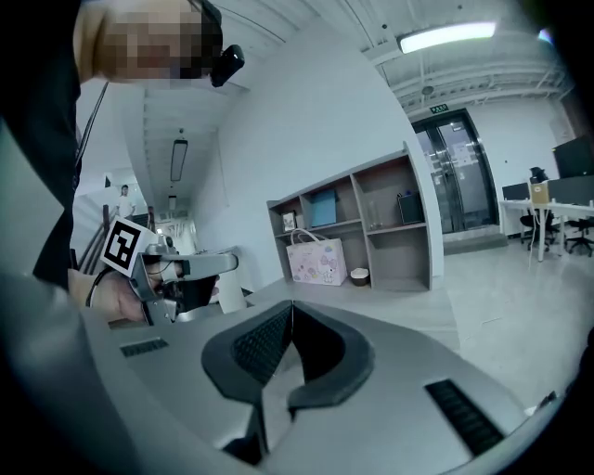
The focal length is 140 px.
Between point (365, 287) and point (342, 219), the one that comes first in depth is point (365, 287).
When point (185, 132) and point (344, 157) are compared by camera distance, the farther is point (185, 132).
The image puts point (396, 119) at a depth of 46.3cm.
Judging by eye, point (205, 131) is 166.7cm from the camera.
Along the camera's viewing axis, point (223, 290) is 131.1cm out.
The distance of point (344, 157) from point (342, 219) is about 34.7cm.
